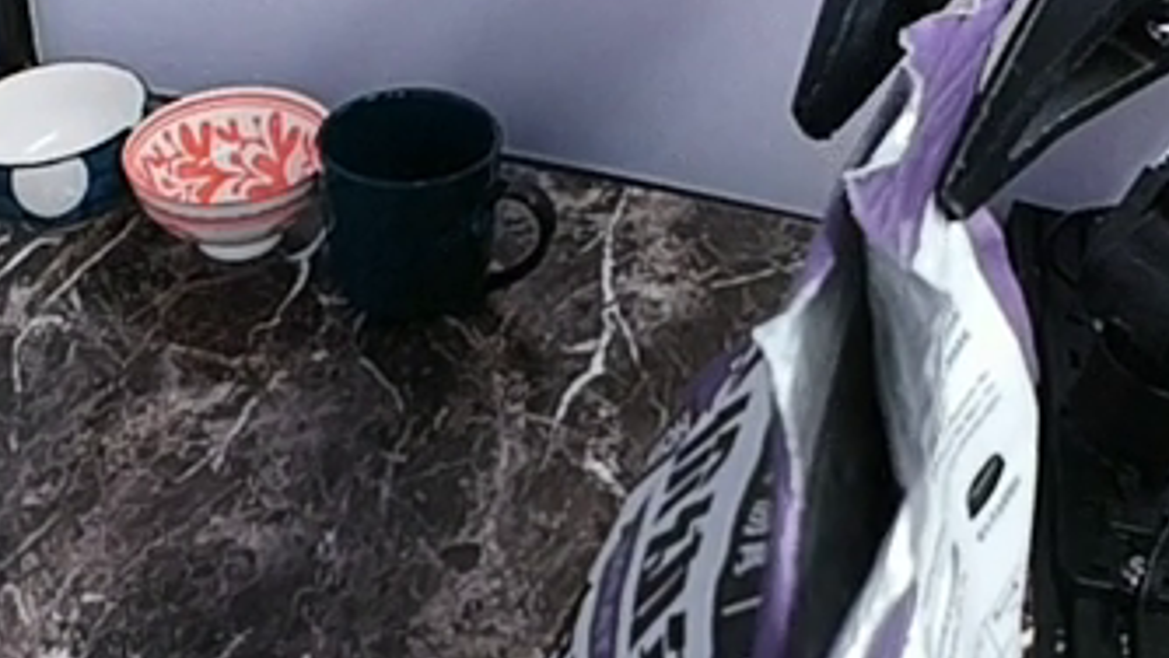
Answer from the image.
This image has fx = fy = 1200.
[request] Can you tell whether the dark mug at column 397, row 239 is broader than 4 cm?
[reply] yes
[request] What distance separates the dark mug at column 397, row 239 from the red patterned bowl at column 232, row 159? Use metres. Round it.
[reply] approx. 0.15 m
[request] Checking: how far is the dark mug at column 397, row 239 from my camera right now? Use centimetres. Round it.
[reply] approx. 54 cm
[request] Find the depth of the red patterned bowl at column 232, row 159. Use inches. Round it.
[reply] approx. 24 in
